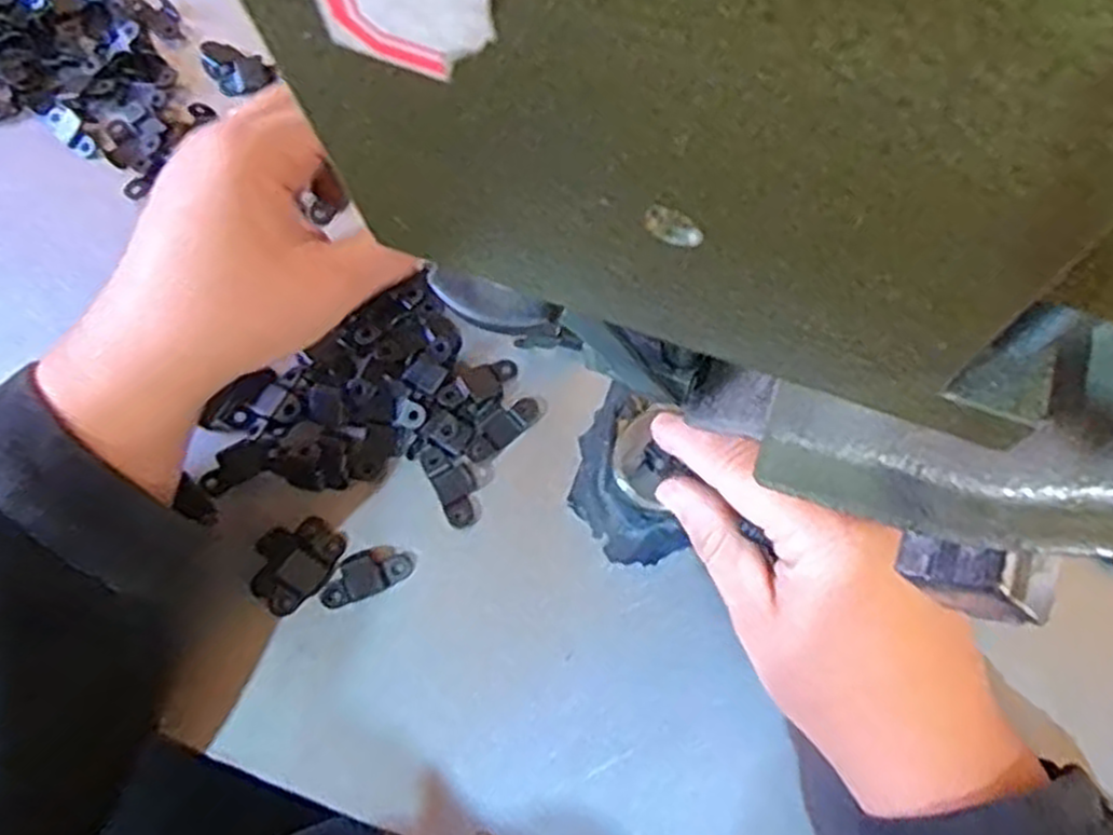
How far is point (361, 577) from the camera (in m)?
0.321
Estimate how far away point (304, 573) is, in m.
0.316
